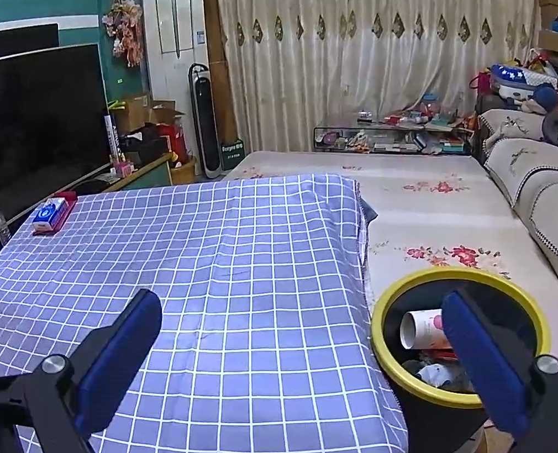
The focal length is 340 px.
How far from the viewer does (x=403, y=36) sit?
2.30m

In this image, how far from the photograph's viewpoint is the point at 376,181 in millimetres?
1962

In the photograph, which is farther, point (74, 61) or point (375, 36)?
point (375, 36)

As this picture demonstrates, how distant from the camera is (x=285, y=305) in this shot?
0.36 meters

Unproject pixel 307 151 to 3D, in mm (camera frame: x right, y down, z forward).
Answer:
(230, -609, 2720)

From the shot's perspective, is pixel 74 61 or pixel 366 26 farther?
pixel 366 26

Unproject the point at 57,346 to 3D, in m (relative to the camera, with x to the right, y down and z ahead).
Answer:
(-0.254, 0.142, 0.312)

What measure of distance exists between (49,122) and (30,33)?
56.3cm

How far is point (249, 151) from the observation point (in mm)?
3039

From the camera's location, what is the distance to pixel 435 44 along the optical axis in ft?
7.35

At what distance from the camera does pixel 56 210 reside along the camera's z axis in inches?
22.20

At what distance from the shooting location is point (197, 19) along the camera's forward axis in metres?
2.29

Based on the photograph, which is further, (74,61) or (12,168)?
(74,61)

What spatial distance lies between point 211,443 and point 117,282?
10.58 inches

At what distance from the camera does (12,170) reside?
1.35m

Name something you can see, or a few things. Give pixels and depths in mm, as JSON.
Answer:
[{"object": "floral mat", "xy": [437, 217], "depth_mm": 1486}, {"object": "white paper cup", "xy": [422, 328], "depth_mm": 401}, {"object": "tablecloth", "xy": [205, 278], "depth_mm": 415}]

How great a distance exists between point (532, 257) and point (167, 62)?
2.70m

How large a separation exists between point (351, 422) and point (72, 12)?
2.58 meters
